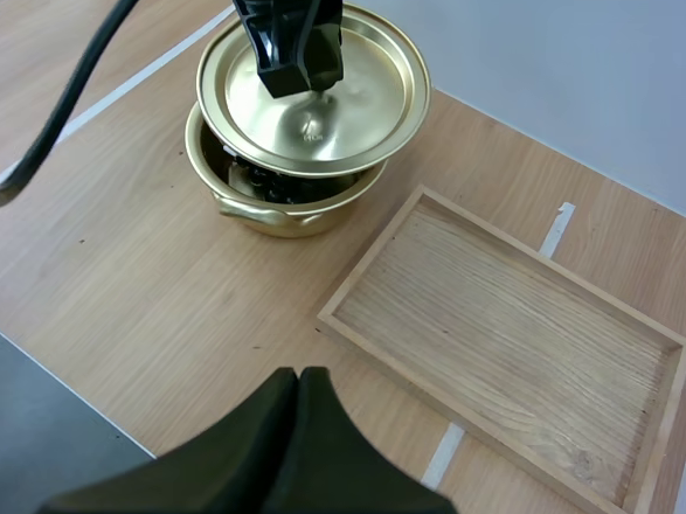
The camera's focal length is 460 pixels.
lens-to-pot at pixel (282, 212) distance (m) = 0.32
d(the pot at pixel (282, 212), the lid at pixel (361, 89)) (m) = 0.11
camera-to-lid at pixel (361, 89) distance (m) = 0.34
the point at (470, 310) distance to camera (m) = 0.37
depth diff the point at (261, 240) - the point at (251, 424) (m) = 0.32
range the point at (333, 333) to the point at (251, 424) (m) = 0.27
measured distance the point at (261, 240) to the point at (563, 398) (m) = 0.28
the point at (333, 333) distance from viewpoint (m) = 0.35
